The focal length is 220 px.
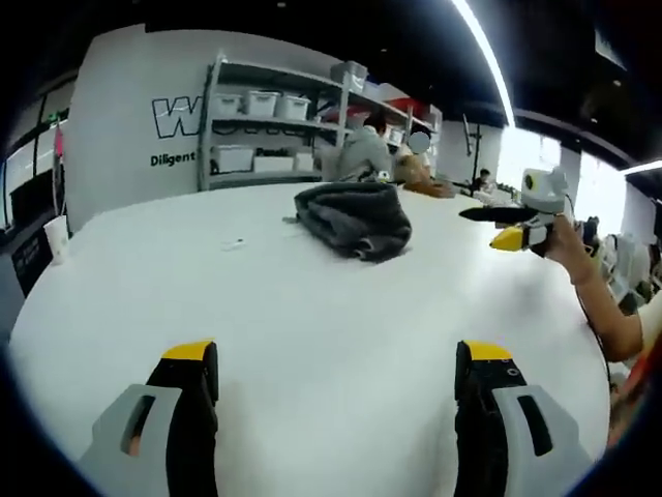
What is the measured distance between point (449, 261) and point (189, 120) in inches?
102.47

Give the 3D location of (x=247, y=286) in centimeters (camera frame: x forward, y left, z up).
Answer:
(23.3, 9.9, -4.3)

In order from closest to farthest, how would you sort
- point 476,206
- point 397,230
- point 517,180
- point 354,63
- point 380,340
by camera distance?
point 380,340, point 397,230, point 476,206, point 354,63, point 517,180

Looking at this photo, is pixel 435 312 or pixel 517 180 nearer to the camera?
pixel 435 312

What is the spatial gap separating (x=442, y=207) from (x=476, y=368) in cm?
89.9

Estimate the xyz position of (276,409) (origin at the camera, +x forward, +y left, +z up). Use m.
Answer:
(0.109, 0.037, -0.103)

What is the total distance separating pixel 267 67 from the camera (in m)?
1.488

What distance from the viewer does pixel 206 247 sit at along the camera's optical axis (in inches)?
12.17

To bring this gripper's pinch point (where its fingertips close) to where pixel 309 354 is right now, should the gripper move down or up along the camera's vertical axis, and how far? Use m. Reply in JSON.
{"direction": "down", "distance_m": 0.033}

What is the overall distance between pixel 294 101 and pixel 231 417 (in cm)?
235.1

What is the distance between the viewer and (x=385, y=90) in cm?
339.9

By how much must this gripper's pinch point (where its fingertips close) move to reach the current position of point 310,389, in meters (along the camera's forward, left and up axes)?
(0.003, 0.014, -0.046)

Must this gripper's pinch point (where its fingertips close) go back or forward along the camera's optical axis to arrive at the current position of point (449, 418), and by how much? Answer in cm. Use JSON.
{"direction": "back", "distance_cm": 2.3}

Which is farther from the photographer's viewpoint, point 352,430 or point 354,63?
point 354,63

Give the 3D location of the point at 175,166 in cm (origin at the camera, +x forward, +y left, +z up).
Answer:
(177.3, 170.8, 87.7)

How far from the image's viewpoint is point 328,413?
0.111 meters

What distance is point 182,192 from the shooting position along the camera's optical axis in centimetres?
194.0

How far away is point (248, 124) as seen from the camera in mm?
2144

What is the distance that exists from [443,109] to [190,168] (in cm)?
557.9

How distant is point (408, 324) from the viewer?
0.647 feet

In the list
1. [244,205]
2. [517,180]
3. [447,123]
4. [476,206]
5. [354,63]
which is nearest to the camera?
[244,205]

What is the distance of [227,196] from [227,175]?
54.35 inches

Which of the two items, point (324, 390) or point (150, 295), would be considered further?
point (150, 295)

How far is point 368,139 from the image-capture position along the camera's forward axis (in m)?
1.518

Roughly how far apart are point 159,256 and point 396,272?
1.184ft

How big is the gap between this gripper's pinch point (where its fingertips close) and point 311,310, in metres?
0.087

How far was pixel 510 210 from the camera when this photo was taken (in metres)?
0.278
